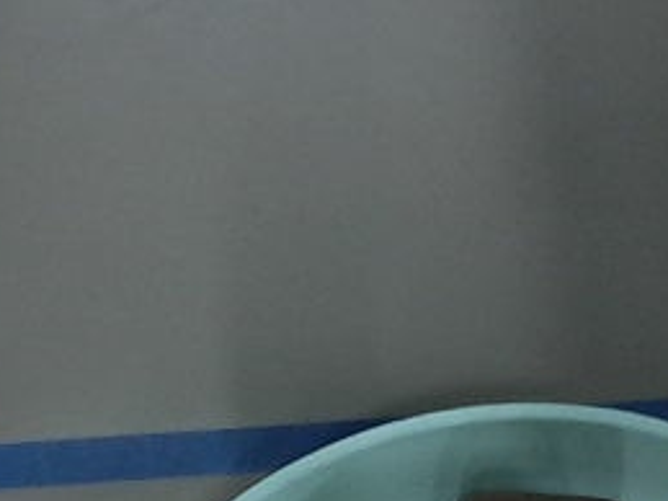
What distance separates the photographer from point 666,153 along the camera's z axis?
0.266 m

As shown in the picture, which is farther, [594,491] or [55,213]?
[55,213]

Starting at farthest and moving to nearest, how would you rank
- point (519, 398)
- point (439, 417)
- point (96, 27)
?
point (96, 27) > point (519, 398) > point (439, 417)

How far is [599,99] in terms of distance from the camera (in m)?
0.269

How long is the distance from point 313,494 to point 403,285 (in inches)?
2.11

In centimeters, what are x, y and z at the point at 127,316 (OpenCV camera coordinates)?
(-4.5, 1.5, 26.5)

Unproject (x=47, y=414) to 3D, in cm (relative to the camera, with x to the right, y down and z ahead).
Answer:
(-6.3, 3.6, 26.2)

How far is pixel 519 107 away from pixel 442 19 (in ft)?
0.087

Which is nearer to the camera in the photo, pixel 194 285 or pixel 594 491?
pixel 594 491

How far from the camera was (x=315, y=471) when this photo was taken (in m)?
0.230

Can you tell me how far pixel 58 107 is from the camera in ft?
0.900

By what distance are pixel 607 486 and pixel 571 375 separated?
0.028 m

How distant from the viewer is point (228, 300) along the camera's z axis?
264mm

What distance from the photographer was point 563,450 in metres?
0.235

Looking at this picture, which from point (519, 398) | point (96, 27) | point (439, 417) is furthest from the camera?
point (96, 27)

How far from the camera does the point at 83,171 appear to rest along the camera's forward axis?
27.1 centimetres

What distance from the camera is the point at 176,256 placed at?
0.267m

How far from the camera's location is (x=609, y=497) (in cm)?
24.2

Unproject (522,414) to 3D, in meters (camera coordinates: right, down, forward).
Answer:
(0.037, 0.032, 0.229)

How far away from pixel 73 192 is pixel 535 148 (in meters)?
0.103

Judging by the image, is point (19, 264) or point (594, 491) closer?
point (594, 491)

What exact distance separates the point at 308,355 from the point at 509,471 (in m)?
0.052
